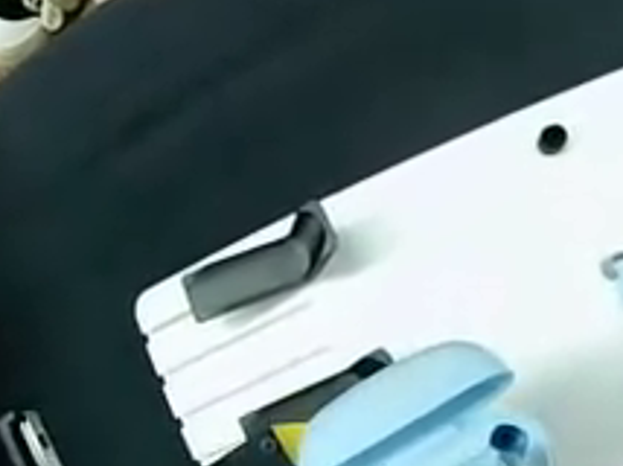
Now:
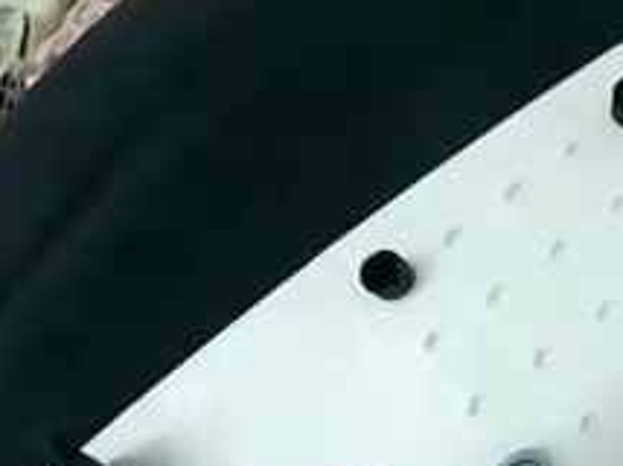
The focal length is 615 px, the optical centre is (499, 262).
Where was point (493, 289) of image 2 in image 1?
[612, 161]
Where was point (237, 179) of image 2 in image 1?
[437, 57]
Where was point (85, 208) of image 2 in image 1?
[291, 48]
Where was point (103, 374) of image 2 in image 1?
[300, 172]
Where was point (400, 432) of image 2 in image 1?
[559, 230]
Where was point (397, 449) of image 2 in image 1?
[556, 240]
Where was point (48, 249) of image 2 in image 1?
[245, 72]
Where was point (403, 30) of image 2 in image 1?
out of view
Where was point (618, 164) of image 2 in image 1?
out of view
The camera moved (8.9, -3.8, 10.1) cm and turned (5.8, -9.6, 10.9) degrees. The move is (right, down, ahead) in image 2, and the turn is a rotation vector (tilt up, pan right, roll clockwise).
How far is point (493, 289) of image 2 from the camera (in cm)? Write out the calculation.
Same point in image 1: (612, 161)
Lens distortion: small
Corrected for the turn = (612, 161) rotated by (-5.8, 9.6, -10.9) degrees = (704, 191)
Parallax in x = 704 − 493 = 211 px
Pixels from centre = 704 − 499 = 205 px
Depth = (focal length × move right − pixels from centre × move ahead) / parallax = (615 × 8.9 − 205 × 10.1) / 211 = (5473.5 − 2070.5) / 211 = 3403 / 211 = 16.1 cm
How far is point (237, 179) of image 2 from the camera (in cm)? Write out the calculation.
Same point in image 1: (437, 57)
Lens distortion: too large to triangulate
Depth by eye ≈ 18.7 cm
